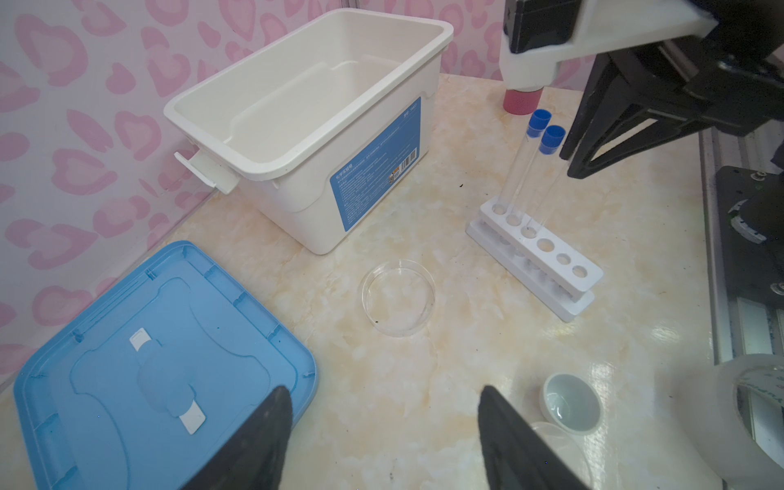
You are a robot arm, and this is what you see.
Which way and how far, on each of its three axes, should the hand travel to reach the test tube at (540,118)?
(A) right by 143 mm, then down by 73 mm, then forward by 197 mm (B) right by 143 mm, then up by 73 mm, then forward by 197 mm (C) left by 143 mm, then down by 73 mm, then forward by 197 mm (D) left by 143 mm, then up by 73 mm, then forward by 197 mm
B
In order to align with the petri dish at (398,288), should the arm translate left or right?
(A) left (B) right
B
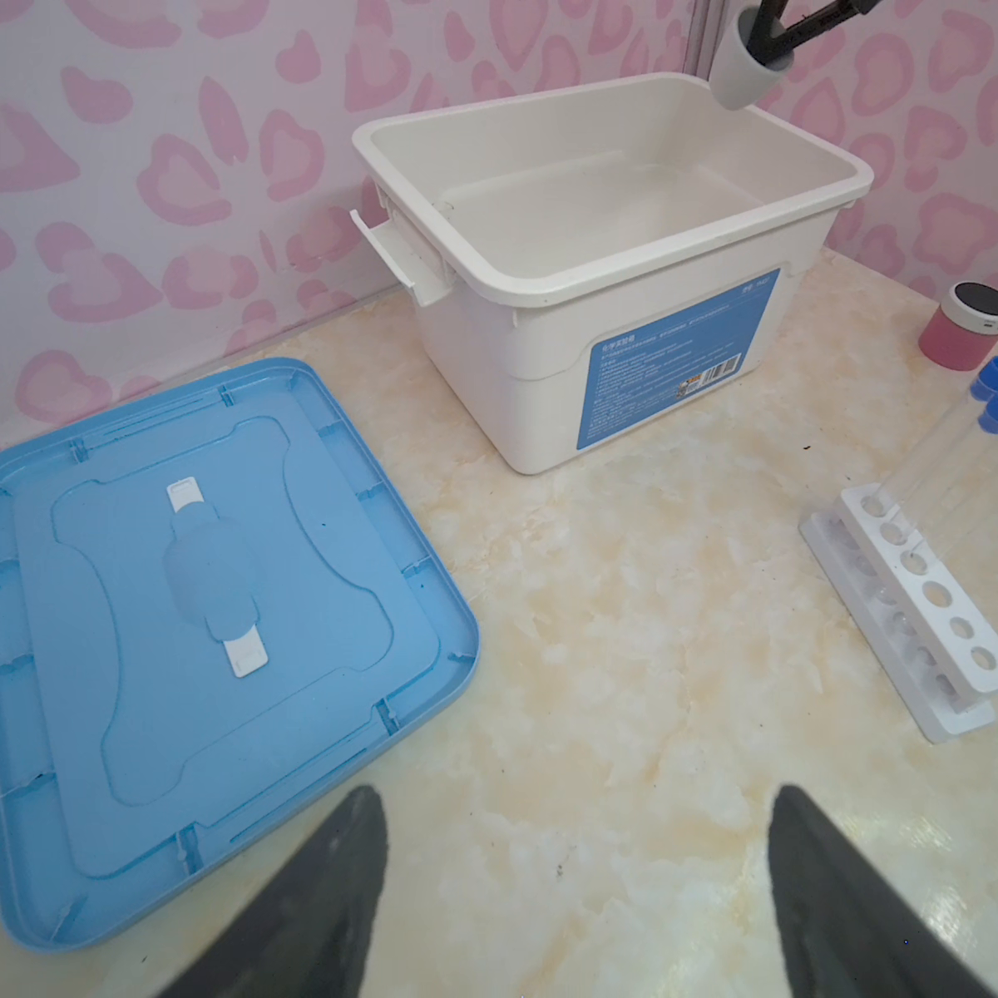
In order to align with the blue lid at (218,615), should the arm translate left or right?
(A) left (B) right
A
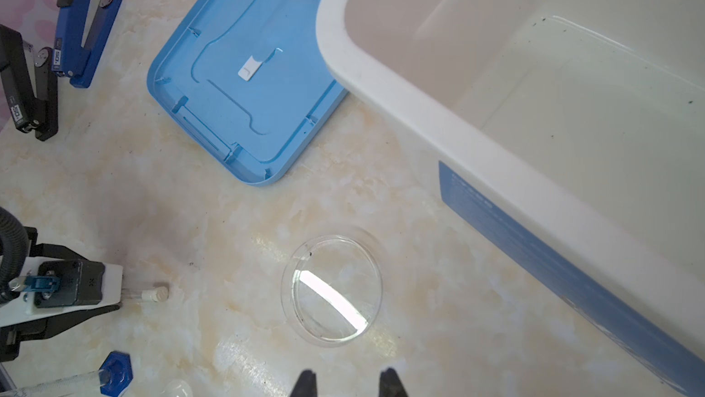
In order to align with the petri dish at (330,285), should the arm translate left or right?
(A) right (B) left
B
